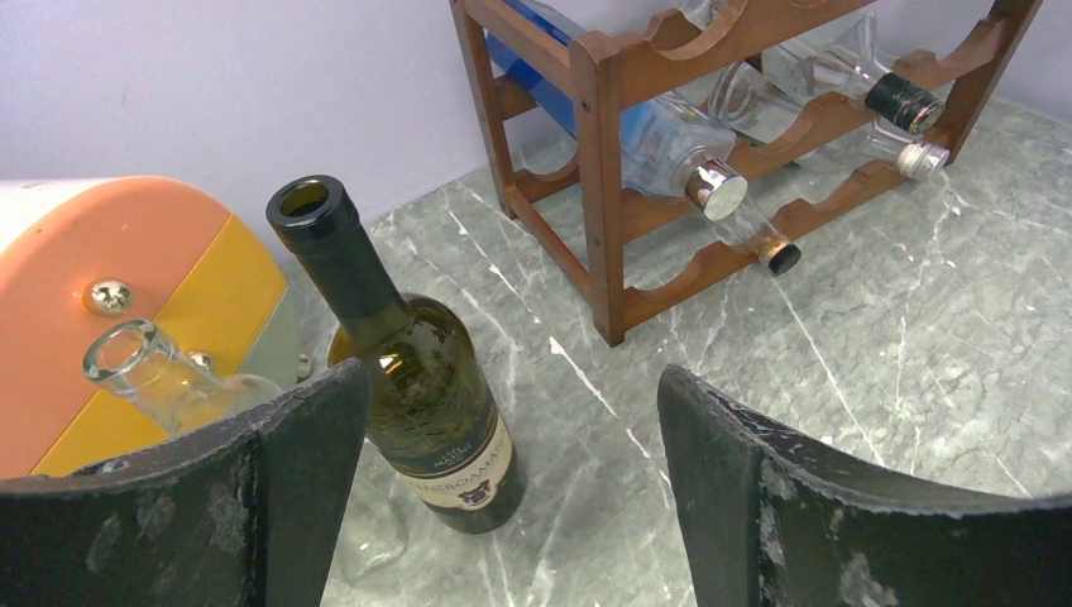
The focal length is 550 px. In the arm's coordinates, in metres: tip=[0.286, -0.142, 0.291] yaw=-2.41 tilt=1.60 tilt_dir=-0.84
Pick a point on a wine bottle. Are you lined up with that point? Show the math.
Wine bottle: at (436, 426)
Spot straight below the gripper: (580, 606)
Offset right in the image ≈ -0.060 m
Offset up in the image ≈ 0.048 m
Image right, in the arm's axes = (cos(yaw), sin(yaw)) = (cos(-2.41), sin(-2.41)) = (-0.744, -0.668)
Image up, in the arm's axes = (-sin(yaw), cos(yaw)) = (0.668, -0.744)
Move = offset right · image right + offset up · image up = -0.060 · (-0.744, -0.668) + 0.048 · (0.668, -0.744) = (0.077, 0.004) m
Goal = tip + move = (0.286, -0.142) + (0.077, 0.004) = (0.363, -0.138) m
Length of the move = √(0.077² + 0.004²) = 0.077 m
Lined up (within 0.02 m)? 0.077 ≥ 0.02, so no
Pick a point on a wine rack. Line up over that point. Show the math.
Wine rack: at (612, 70)
Spot straight below the gripper: (580, 606)
Offset right in the image ≈ 0.043 m
Offset up in the image ≈ 0.205 m
Image right, in the arm's axes = (cos(yaw), sin(yaw)) = (cos(-2.41), sin(-2.41)) = (-0.744, -0.668)
Image up, in the arm's axes = (-sin(yaw), cos(yaw)) = (0.668, -0.744)
Move = offset right · image right + offset up · image up = 0.043 · (-0.744, -0.668) + 0.205 · (0.668, -0.744) = (0.105, -0.181) m
Goal = tip + move = (0.286, -0.142) + (0.105, -0.181) = (0.391, -0.323) m
Length of the move = √(0.105² + (-0.181)²) = 0.209 m
Already lined up (within 0.02 m)? 0.209 ≥ 0.02, so no
